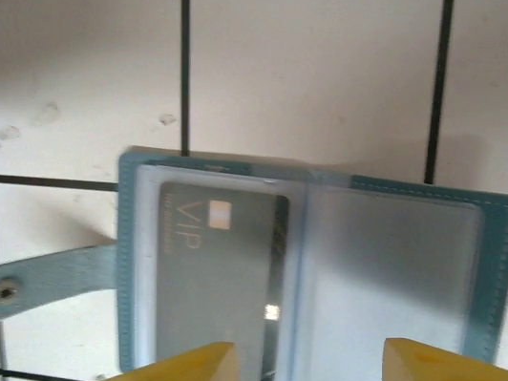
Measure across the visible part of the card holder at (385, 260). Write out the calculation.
Real size ~ 15.3 cm
Edge pixels: (118, 276), (499, 327)
Size in the image = sqrt((499 - 118)**2 + (327 - 276)**2) = 384 px
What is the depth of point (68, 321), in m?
0.181
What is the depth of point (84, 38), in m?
0.156
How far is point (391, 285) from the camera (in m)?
0.131
